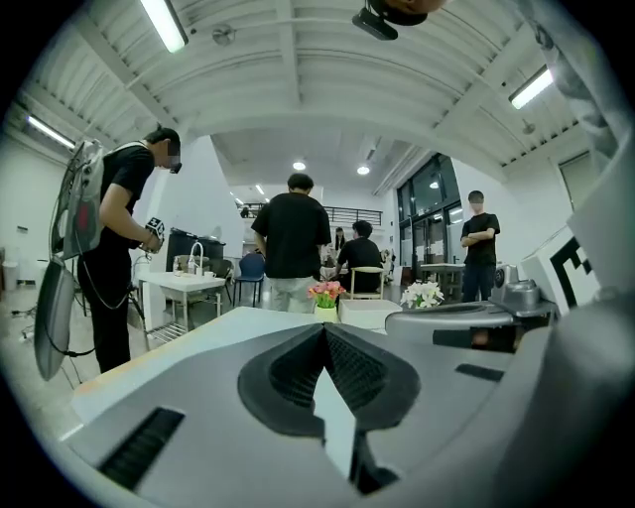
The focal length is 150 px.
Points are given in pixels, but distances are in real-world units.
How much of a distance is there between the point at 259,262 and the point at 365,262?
5.522 feet

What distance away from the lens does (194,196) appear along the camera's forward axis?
7.751 feet

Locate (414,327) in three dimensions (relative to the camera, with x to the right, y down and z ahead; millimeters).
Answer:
(75, 63, 101)

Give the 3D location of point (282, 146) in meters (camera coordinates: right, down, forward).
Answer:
(-1.568, -4.233, 5.311)

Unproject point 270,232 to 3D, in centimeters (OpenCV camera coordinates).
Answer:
(-34.2, -11.7, 98.6)

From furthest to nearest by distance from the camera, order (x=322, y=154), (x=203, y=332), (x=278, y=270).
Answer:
(x=322, y=154) → (x=278, y=270) → (x=203, y=332)

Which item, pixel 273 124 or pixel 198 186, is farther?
pixel 198 186

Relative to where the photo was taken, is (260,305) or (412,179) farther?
(412,179)

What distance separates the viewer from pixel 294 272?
930 millimetres

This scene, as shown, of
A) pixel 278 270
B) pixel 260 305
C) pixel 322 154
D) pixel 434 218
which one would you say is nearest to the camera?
pixel 278 270

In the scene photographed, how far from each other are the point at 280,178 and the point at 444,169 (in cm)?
711.7

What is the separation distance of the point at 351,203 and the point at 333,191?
3.550 feet

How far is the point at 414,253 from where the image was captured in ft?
16.580

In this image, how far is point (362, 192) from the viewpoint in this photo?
7.279m

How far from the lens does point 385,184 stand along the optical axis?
6353 millimetres

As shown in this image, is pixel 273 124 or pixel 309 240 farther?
pixel 273 124

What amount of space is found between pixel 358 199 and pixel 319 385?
25.712 feet

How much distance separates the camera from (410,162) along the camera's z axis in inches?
183.27

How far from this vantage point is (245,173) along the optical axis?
270.20 inches

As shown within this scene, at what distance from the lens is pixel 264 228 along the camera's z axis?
1.032m

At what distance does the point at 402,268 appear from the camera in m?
5.112

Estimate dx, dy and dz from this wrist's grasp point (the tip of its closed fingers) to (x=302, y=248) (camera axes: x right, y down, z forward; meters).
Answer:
(-0.127, -0.061, 0.844)

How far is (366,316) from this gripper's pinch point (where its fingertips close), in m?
0.528

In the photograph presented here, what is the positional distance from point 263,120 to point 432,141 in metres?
2.143

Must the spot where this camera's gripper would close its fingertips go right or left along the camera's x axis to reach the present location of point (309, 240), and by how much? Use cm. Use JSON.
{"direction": "left", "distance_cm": 8.4}

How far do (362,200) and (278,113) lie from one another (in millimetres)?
6616

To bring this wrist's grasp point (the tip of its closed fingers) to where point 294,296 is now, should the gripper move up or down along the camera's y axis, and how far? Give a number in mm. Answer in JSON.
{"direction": "down", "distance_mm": 251}
